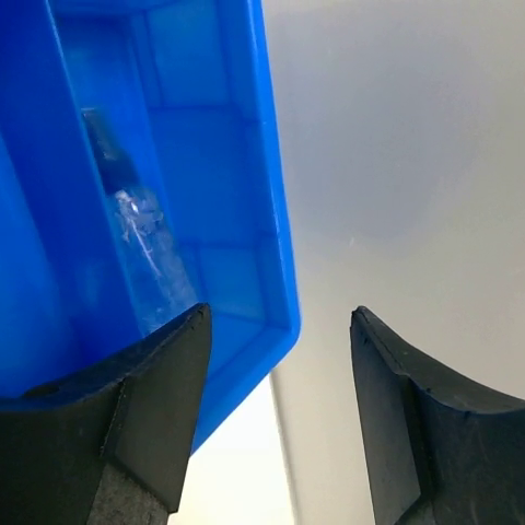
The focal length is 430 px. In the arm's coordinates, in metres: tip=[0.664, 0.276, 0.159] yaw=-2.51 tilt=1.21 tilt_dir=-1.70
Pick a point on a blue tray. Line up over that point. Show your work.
Blue tray: at (35, 305)
Going straight down, the gripper lands at: (123, 291)
Offset right in the picture ≈ -0.015 m
Offset up in the picture ≈ -0.008 m
Picture right, in the arm's axes = (cos(yaw), sin(yaw)) = (cos(-2.51), sin(-2.51)) = (-0.807, -0.590)
Picture up, in the arm's axes = (-sin(yaw), cos(yaw)) = (0.590, -0.807)
Move = offset right * picture right + offset up * picture up = -0.015 * (-0.807, -0.590) + (-0.008) * (0.590, -0.807) = (0.007, 0.015) m
Goal = tip + move = (0.664, 0.276) + (0.007, 0.015) = (0.671, 0.291) m
Length of the move = sqrt(0.007^2 + 0.015^2) = 0.017 m
Lined up to begin with (within 0.02 m)? 0.017 < 0.02, so yes
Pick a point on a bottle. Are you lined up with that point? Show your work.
Bottle: at (161, 287)
Going straight down, the gripper lands at: (123, 291)
Offset right in the picture ≈ 0.045 m
Offset up in the picture ≈ -0.007 m
Picture right, in the arm's axes = (cos(yaw), sin(yaw)) = (cos(-2.51), sin(-2.51)) = (-0.807, -0.590)
Picture up, in the arm's axes = (-sin(yaw), cos(yaw)) = (0.590, -0.807)
Move = offset right * picture right + offset up * picture up = 0.045 * (-0.807, -0.590) + (-0.007) * (0.590, -0.807) = (-0.040, -0.021) m
Goal = tip + move = (0.664, 0.276) + (-0.040, -0.021) = (0.624, 0.255) m
Length of the move = sqrt((-0.040)^2 + (-0.021)^2) = 0.045 m
Lined up (within 0.02 m)? 0.045 >= 0.02, so no
